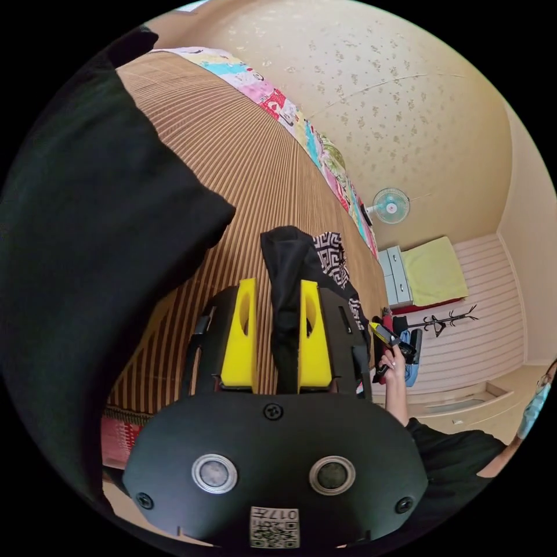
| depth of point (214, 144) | 271 millimeters |
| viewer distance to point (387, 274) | 2510 millimeters |
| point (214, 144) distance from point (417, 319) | 3465 millimeters |
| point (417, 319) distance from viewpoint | 2310 millimeters |
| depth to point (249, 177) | 336 millimeters |
